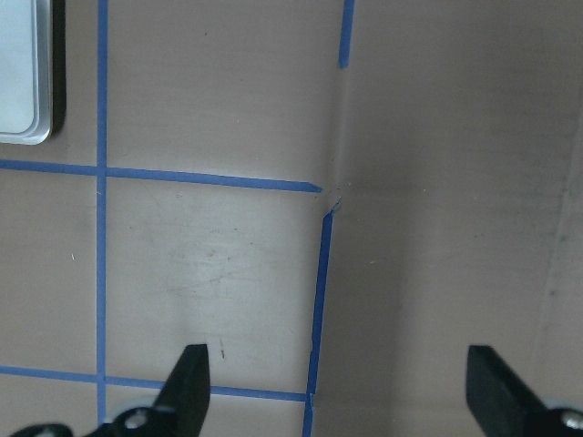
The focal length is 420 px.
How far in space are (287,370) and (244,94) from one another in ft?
0.970

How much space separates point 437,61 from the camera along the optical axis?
1.338 feet

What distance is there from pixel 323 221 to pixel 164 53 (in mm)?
229

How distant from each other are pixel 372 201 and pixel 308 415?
248 mm

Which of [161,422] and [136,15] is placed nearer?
[161,422]

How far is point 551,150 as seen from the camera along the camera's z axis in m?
0.421

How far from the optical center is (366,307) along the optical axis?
0.448 metres

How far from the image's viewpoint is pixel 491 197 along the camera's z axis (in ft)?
1.404

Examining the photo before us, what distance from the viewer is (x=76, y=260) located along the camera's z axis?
44.8 centimetres

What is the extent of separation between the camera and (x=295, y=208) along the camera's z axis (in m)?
0.434

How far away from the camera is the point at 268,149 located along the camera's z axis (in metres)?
0.424

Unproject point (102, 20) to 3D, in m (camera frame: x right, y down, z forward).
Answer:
(-0.185, -0.193, 0.407)

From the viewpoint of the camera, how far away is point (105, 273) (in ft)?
1.474

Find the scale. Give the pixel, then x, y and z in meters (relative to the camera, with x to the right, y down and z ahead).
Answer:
(23, 82), at (-0.256, -0.130, 0.397)

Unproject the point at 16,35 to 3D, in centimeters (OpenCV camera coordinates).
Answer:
(-25.8, -17.2, 39.1)

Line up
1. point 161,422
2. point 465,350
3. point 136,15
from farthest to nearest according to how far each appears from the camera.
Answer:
1. point 465,350
2. point 136,15
3. point 161,422

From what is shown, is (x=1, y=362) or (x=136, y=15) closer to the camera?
(x=136, y=15)

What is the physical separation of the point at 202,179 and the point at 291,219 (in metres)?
0.100
